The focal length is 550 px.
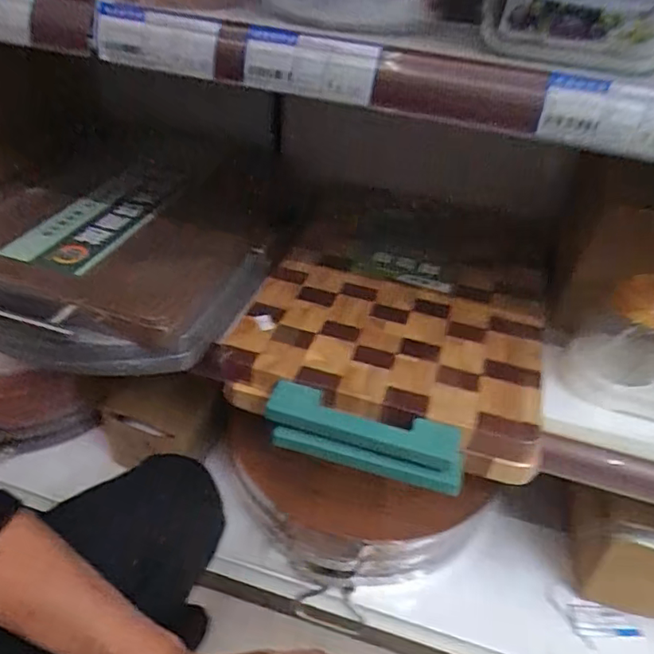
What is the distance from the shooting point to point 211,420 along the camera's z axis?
0.747m

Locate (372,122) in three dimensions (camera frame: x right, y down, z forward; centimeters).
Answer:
(3.3, -14.6, 38.8)

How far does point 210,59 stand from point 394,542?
0.528 m

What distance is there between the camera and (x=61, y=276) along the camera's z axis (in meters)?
0.523

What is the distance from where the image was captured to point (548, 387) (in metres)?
0.565

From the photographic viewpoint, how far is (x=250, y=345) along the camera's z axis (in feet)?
1.617

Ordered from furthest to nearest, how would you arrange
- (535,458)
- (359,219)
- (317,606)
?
(317,606)
(359,219)
(535,458)

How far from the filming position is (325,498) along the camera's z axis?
2.238 ft

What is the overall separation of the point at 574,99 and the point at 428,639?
62.0 centimetres

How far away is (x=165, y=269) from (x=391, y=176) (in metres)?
0.248

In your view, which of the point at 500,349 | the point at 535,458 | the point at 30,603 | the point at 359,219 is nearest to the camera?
the point at 30,603

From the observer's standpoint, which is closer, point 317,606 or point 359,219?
point 359,219

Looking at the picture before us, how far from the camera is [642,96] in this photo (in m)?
0.325

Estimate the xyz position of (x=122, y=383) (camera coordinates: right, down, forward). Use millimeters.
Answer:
(-287, 79, 767)

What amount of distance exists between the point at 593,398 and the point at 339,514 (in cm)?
31.8

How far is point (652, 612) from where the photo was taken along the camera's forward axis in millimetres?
681

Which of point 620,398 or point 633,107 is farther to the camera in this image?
point 620,398

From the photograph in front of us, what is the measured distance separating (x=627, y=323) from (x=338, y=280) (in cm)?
28.3

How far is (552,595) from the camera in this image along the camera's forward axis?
692 mm

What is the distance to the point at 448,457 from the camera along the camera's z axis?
1.389 feet

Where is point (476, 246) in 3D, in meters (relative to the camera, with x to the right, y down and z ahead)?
(0.155, -0.083, 0.562)

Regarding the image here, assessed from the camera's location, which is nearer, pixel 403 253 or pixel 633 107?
pixel 633 107

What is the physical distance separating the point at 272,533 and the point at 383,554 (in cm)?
14.2
